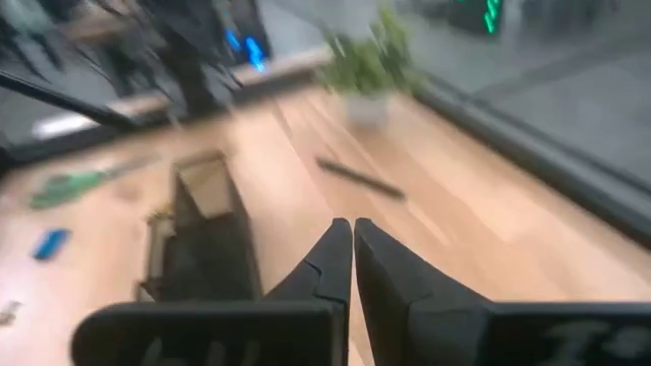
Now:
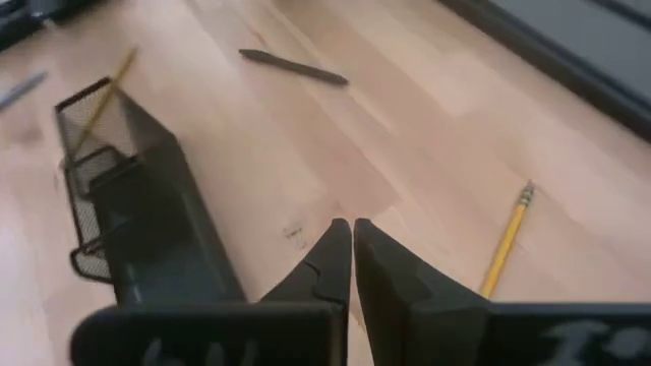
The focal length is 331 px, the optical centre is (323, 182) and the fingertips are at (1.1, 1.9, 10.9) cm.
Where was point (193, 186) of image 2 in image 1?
[252, 254]
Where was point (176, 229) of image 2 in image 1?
[227, 282]
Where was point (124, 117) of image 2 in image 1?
[222, 187]
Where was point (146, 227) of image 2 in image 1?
[206, 277]
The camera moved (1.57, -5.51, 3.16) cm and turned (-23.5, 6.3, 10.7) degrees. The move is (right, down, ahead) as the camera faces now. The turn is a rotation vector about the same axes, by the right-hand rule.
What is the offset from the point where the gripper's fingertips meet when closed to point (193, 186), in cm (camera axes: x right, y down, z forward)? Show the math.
In image 1: (252, 254)
Lens distortion: small
Corrected for the turn = (252, 254) rotated by (23.5, -6.3, -10.7) degrees = (216, 133)
Parallax in y = 133 - 186 = -53 px
Pixels from centre = 133 - 182 = -49 px
Depth = (focal length * move down - pixels from centre * move ahead) / parallax = (331 * (-5.51) - (-49) * 3.16) / (-53) = (-1823.81 - (-154.84)) / (-53) = -1668.97 / (-53) = 31.5 cm
Right of the camera = (x - centre x) * depth / focal length = (193 - 323) * 31.5 / 331 = -12.4 cm
Down from the camera = (y - centre y) * depth / focal length = (186 - 182) * 31.5 / 331 = 0.4 cm
Offset = (right, down, depth) - fingertips = (-12.4, 0.4, 31.5) - (1.1, 1.9, 10.9) = (-13.5, -1.5, 20.6) cm
Between the fingers? no
